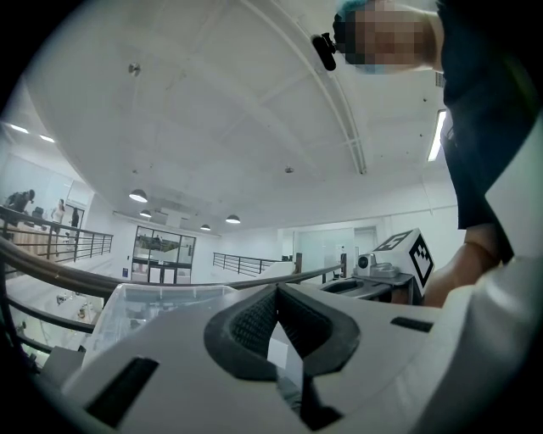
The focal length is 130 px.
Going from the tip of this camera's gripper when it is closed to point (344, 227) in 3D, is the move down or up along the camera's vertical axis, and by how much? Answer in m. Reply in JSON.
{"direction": "down", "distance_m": 0.322}

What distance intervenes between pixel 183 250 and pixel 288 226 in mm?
5912

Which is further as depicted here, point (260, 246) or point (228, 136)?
point (260, 246)

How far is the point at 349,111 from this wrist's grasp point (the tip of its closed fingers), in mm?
2523

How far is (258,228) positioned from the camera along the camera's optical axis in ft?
17.152

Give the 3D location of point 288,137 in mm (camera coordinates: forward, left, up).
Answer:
(2433, -342, 1706)

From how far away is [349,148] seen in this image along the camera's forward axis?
232.2cm

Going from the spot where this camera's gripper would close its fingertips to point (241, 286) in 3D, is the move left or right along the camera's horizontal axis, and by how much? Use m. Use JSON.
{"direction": "left", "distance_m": 0.204}

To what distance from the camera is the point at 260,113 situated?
192.8cm

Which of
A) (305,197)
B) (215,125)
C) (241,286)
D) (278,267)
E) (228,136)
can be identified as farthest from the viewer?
(305,197)

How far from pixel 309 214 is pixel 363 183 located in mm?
1787

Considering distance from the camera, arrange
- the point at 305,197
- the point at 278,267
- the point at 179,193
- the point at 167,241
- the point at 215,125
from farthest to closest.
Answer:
the point at 167,241, the point at 179,193, the point at 305,197, the point at 278,267, the point at 215,125

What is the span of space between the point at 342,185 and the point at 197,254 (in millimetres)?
7556

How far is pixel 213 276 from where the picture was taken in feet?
22.211

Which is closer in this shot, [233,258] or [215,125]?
[215,125]

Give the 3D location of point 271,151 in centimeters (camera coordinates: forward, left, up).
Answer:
(289.5, 1.8, 162.9)

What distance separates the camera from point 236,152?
295.8cm

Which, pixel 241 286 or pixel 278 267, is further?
pixel 278 267

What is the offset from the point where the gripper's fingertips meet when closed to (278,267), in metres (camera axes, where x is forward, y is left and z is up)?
(3.198, -0.154, -1.269)

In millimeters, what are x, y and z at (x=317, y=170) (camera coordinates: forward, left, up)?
(3402, -1277, 1352)

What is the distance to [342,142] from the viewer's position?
7.636 feet

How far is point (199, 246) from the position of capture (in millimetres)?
6614

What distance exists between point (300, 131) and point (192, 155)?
285.0cm

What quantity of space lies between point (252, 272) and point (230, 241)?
2316 mm

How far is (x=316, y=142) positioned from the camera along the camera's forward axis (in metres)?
2.515

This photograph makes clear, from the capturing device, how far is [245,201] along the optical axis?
18.834 feet

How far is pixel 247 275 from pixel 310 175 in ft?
15.521
